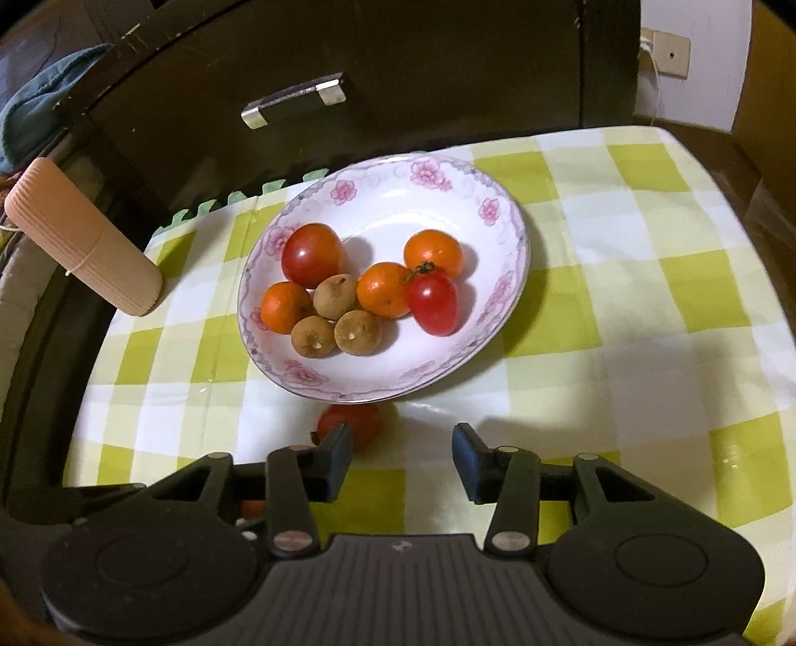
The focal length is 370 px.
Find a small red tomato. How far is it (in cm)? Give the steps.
Position in the image: (432, 297)
Opposite edges: (431, 263), (431, 334)
Size in pixels = 334 - 263 = 71 px
True size ≈ 3.7 cm
Depth = focal length * true size / size in pixels = 370 * 3.7 / 71 = 19.3 cm
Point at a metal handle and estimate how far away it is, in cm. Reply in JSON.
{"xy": [305, 97], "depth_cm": 23.0}
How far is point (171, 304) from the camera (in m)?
0.29
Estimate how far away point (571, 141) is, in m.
0.24
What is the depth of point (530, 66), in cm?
20.3
